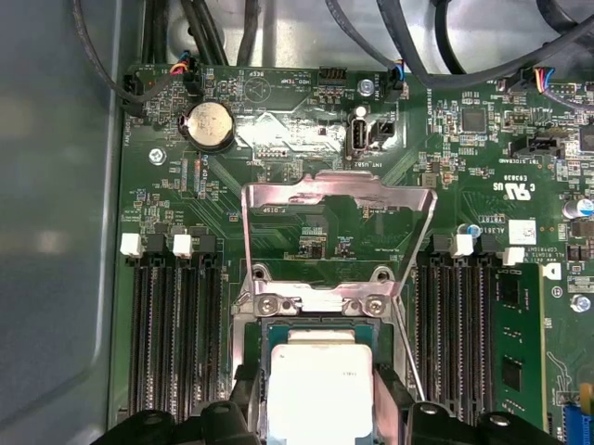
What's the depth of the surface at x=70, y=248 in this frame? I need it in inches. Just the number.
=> 5.1
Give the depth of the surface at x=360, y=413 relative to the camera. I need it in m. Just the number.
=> 0.151
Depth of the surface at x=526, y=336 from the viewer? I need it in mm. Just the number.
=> 141
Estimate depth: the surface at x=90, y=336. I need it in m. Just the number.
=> 0.146
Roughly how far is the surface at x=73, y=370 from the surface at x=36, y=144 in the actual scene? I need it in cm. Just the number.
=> 8.2
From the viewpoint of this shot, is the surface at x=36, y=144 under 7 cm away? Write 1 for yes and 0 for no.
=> 0
